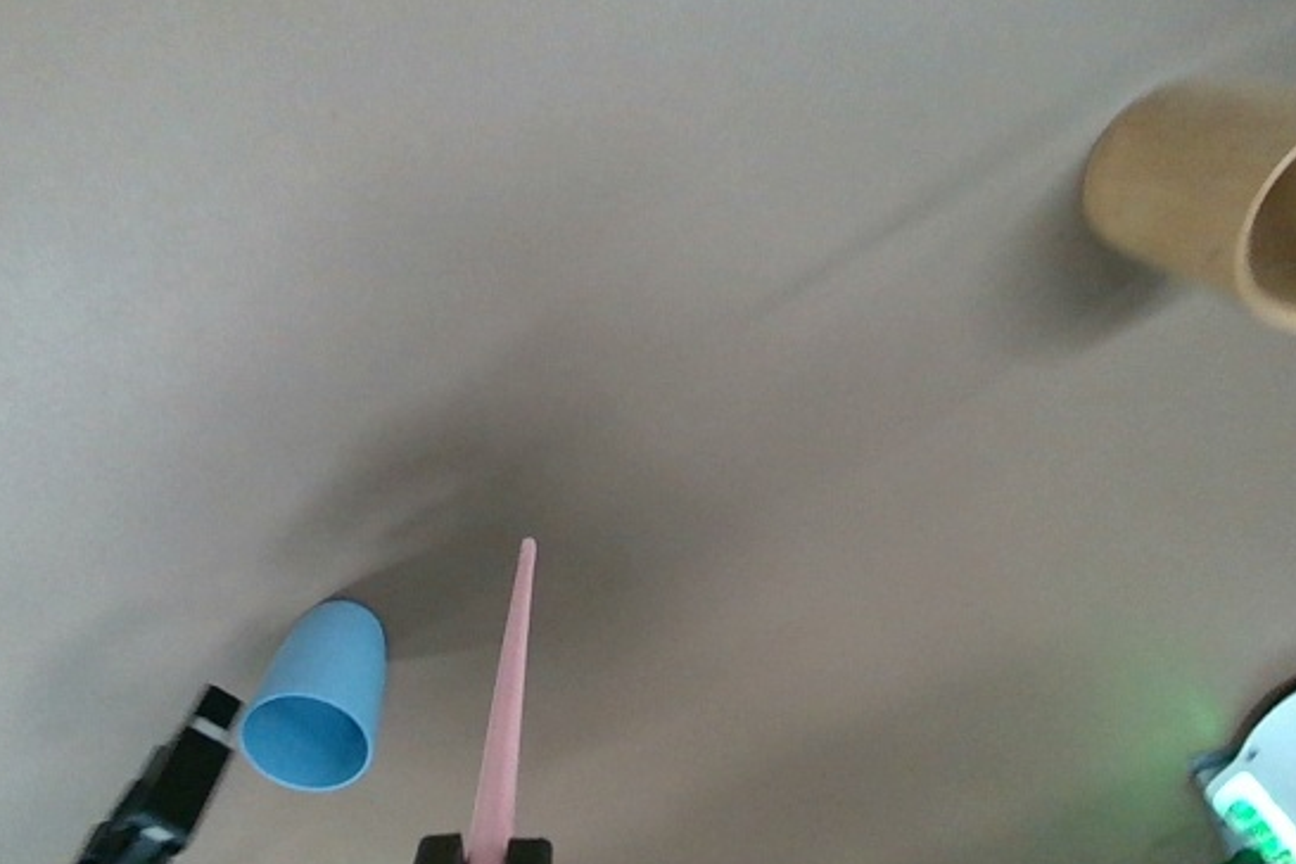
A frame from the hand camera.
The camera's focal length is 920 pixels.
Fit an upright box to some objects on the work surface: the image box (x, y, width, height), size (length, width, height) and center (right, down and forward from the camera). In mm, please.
1. blue cup: [240, 601, 147, 192]; [76, 74, 111]; [-195, 150, 526] mm

